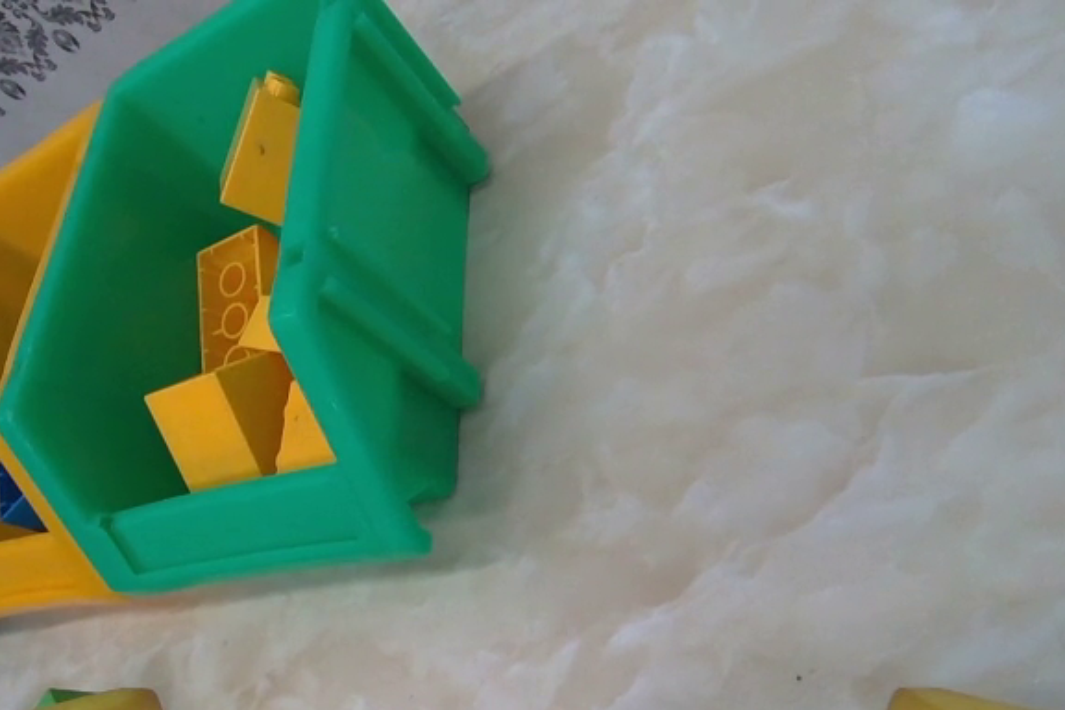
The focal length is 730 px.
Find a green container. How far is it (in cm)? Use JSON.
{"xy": [367, 304], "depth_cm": 17.1}
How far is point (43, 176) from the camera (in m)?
0.289
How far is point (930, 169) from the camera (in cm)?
17.7
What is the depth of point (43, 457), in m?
0.209
